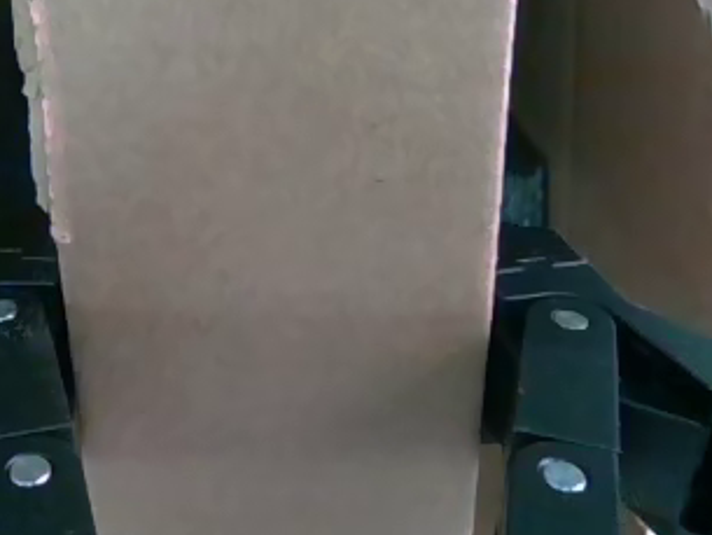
> What's nearer the camera in this picture, the surface at (x=622, y=155) or the surface at (x=692, y=150)?
the surface at (x=692, y=150)
> How far away does the surface at (x=689, y=45) sit from the point where this was shot (cm)?
29.4 cm
> Give the depth of the surface at (x=701, y=24) relative to the camera. I need it in cm.
28.7 cm
